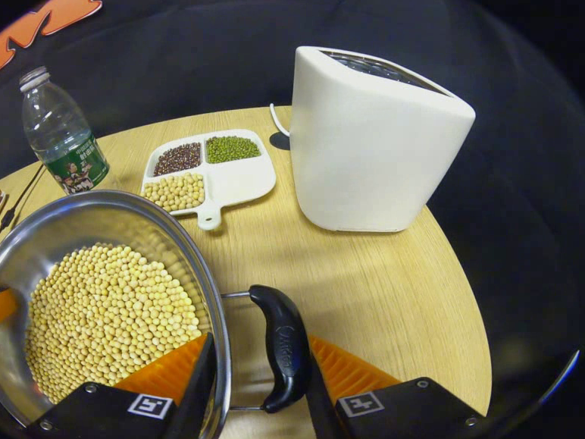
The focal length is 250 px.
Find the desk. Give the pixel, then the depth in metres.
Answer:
(373, 290), 0.192 metres

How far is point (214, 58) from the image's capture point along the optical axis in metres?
0.31

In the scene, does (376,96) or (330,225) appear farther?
(330,225)

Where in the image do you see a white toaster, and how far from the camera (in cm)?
[373, 145], 14.7 cm

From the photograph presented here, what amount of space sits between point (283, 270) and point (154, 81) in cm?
42.2

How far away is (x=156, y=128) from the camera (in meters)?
0.37

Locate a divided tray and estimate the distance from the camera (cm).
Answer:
(240, 180), 25.0 cm

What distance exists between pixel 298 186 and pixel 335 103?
4.29 inches

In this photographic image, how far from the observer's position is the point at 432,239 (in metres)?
0.23

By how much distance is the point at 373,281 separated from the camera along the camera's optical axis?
19.7 centimetres

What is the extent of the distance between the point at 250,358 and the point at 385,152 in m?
0.19

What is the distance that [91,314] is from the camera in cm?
14.2

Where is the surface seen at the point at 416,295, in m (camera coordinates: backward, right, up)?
(-0.190, 0.115, -0.074)

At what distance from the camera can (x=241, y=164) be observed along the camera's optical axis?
0.27 m

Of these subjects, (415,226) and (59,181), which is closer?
(59,181)

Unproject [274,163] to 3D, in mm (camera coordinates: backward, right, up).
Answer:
(-297, -21, 80)

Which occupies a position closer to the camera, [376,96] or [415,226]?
[376,96]

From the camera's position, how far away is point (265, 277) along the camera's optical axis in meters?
0.19

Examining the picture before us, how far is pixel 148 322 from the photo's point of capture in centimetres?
14.9

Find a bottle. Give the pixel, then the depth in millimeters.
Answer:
[58, 134], 124 millimeters

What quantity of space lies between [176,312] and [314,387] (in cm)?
12.2

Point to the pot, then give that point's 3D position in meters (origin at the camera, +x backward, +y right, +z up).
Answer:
(100, 217), at (-0.165, -0.169, 0.005)
